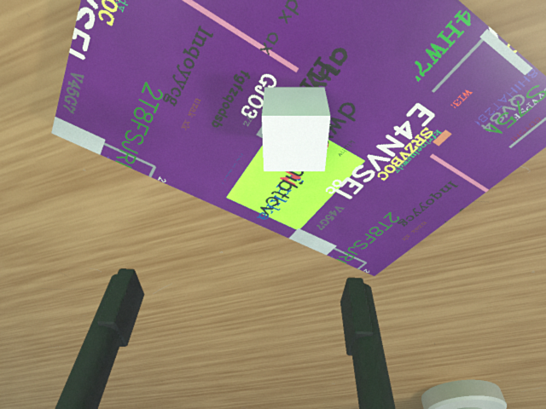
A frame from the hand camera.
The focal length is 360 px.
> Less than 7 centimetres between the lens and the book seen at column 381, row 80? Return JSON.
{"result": false}
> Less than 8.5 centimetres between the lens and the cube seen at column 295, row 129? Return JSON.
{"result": false}
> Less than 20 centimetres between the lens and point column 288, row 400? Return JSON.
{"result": false}
